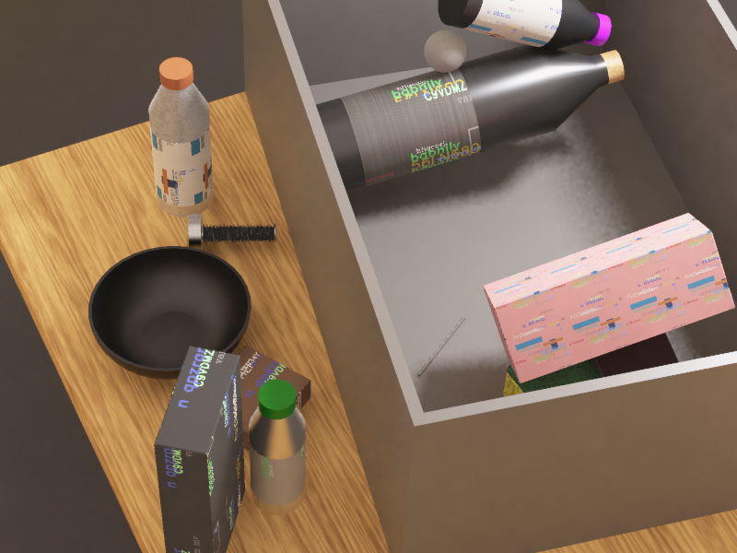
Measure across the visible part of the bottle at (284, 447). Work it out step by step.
Physical size ≈ 4.4 cm
Endpoints: (250, 447), (305, 447)
Apparent size = 305 - 250 = 55 px
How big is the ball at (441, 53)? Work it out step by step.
Physical size ≈ 3.8 cm
Endpoints: (430, 65), (459, 36)
Apparent size = √((459 - 430)² + (65 - 36)²) = 41 px
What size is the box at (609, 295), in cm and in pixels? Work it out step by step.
Physical size ≈ 19.5 cm
Endpoints: (499, 335), (719, 257)
Apparent size = √((719 - 499)² + (335 - 257)²) = 233 px
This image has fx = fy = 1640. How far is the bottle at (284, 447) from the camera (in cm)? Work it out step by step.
Depth = focal length × physical size / apparent size = 1640 × 4.4 / 55 = 131.2 cm
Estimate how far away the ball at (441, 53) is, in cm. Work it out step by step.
Depth = focal length × physical size / apparent size = 1640 × 3.8 / 41 = 152.0 cm
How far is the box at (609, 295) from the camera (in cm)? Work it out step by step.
Depth = focal length × physical size / apparent size = 1640 × 19.5 / 233 = 137.3 cm
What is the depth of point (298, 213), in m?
1.512
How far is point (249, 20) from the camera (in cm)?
159.8
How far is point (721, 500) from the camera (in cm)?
137.8
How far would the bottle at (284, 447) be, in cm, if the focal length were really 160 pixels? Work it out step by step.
Depth = focal length × physical size / apparent size = 160 × 4.4 / 55 = 12.8 cm
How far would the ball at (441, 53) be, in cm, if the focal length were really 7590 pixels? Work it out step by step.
Depth = focal length × physical size / apparent size = 7590 × 3.8 / 41 = 703.5 cm
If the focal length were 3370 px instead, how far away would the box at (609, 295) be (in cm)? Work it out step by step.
Depth = focal length × physical size / apparent size = 3370 × 19.5 / 233 = 282.0 cm
